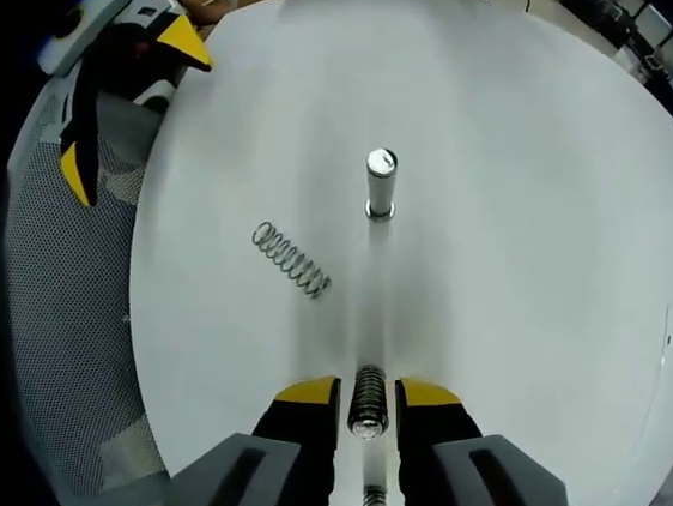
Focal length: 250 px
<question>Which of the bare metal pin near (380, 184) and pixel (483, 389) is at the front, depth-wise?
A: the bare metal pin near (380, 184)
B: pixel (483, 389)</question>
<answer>A</answer>
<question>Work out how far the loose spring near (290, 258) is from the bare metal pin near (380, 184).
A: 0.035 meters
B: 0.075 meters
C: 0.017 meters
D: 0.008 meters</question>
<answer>B</answer>
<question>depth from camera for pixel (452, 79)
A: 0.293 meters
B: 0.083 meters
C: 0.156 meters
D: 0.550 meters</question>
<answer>C</answer>
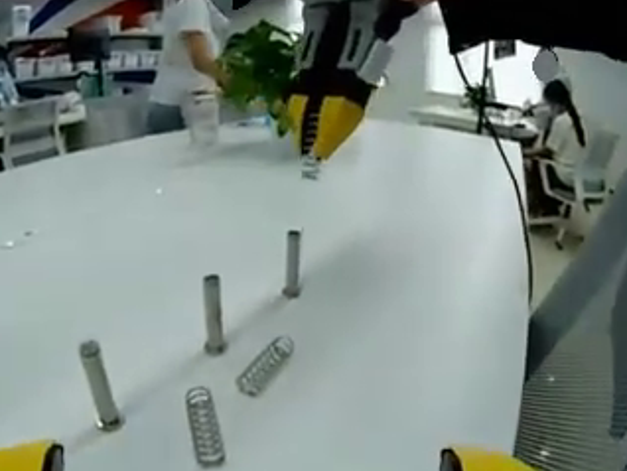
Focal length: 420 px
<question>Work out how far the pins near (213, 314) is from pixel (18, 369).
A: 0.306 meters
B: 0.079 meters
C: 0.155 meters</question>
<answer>C</answer>
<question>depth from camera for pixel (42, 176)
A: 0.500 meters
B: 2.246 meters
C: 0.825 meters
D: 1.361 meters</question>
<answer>C</answer>
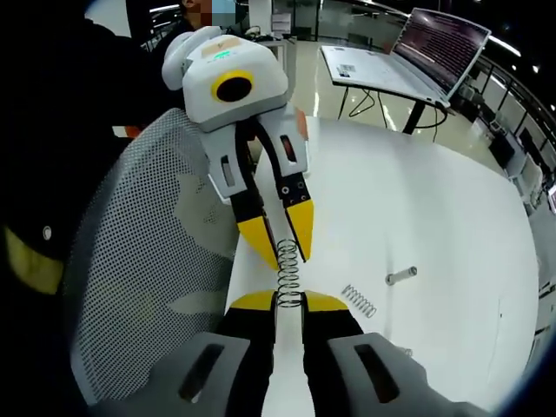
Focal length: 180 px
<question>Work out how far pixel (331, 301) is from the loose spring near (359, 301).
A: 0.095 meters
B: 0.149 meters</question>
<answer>B</answer>
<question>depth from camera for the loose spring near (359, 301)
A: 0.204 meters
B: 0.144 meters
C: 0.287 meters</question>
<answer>A</answer>
